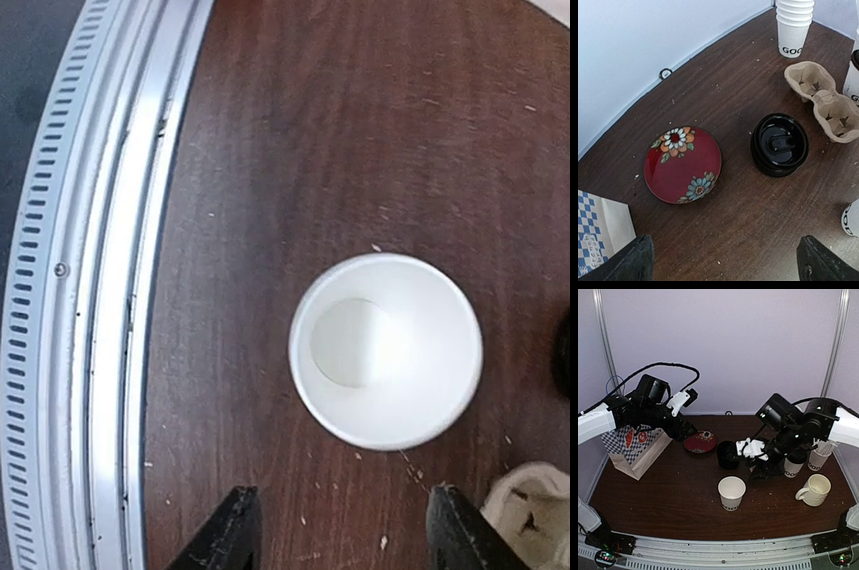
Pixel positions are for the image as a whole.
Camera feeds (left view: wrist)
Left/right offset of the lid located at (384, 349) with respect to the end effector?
Right: 3.1 centimeters.
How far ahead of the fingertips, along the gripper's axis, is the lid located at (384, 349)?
18.9 centimeters.
